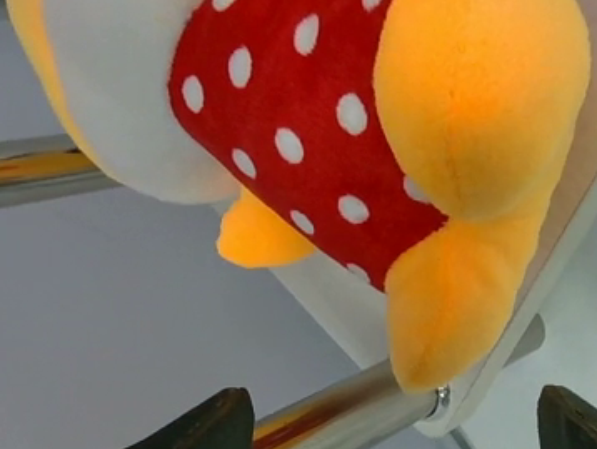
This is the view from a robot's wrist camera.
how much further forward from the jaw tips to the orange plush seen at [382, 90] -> Close to 2.7 cm.
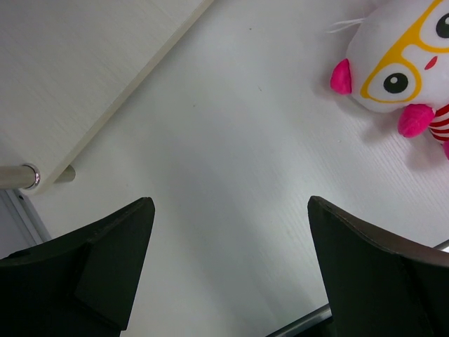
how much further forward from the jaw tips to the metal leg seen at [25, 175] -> Close to 10.1 cm.
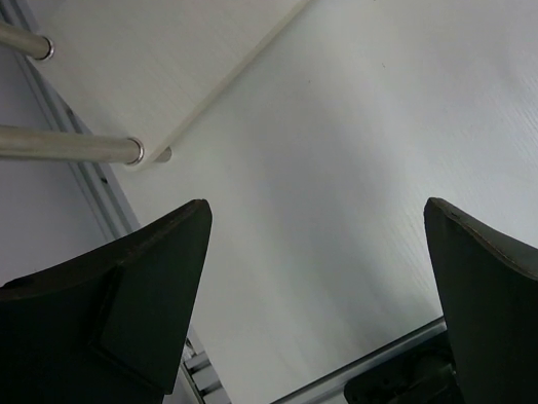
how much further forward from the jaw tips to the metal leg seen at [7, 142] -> Close to 9.7 cm.
